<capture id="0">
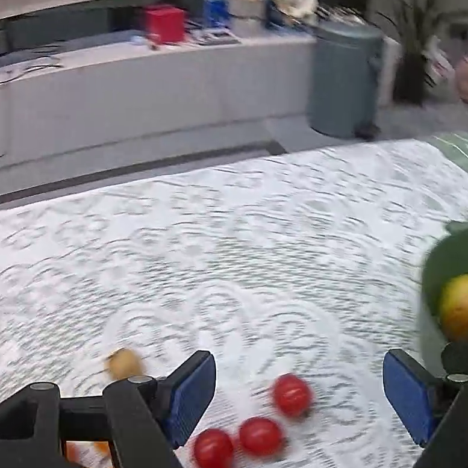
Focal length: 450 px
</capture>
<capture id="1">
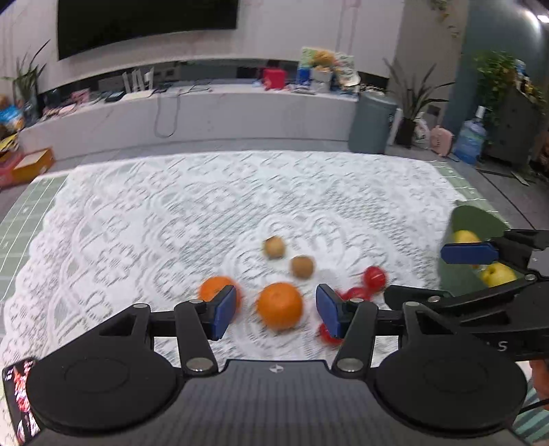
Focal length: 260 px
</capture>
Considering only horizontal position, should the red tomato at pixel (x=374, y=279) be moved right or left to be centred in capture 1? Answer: left
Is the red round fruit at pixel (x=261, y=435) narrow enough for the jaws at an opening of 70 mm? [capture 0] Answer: Yep.
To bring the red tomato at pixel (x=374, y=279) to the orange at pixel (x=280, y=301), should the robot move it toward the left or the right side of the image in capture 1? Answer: left
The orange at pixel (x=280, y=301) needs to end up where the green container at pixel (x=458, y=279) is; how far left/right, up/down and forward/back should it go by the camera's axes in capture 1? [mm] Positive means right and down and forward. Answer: +210, -7, +13
